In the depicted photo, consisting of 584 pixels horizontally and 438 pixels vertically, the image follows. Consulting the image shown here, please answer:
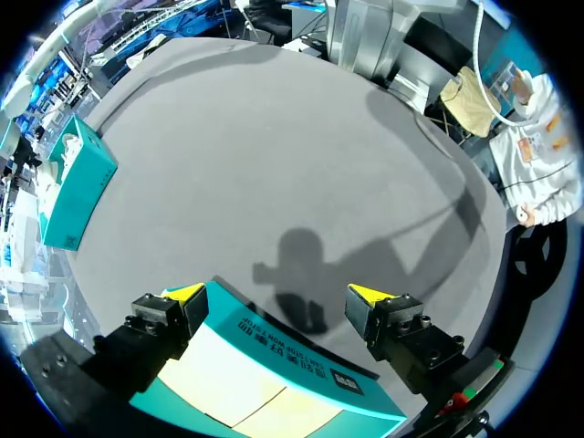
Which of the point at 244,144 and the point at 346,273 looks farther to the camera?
the point at 244,144

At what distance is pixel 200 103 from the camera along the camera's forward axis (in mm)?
389

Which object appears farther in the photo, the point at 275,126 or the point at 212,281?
the point at 275,126

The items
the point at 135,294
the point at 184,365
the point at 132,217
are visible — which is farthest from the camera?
the point at 132,217

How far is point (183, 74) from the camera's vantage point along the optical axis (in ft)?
1.42

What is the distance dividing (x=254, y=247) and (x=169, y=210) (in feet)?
0.61

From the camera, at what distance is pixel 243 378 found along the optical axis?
7.39 inches

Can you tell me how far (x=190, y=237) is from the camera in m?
0.32

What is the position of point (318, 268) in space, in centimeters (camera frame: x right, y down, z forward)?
(5.3, 8.1, 30.1)

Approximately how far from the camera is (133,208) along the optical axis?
1.084 feet

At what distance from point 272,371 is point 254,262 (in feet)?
0.60

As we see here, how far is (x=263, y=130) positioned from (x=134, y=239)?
35.7 cm

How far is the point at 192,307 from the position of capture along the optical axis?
3.15 inches

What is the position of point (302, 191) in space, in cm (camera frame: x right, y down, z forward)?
(2.8, -4.7, 33.1)

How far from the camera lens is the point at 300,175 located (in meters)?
0.34

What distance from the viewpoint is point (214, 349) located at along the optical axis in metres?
0.20

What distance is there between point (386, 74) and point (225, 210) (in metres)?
0.93

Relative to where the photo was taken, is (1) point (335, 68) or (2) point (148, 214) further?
(1) point (335, 68)

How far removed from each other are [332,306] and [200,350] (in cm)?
21.6

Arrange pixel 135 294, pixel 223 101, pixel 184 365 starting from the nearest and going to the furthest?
pixel 184 365, pixel 135 294, pixel 223 101

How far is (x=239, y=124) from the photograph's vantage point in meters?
0.37

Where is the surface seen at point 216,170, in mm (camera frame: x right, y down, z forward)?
(-132, -92, 343)

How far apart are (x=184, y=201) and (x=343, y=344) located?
388 millimetres
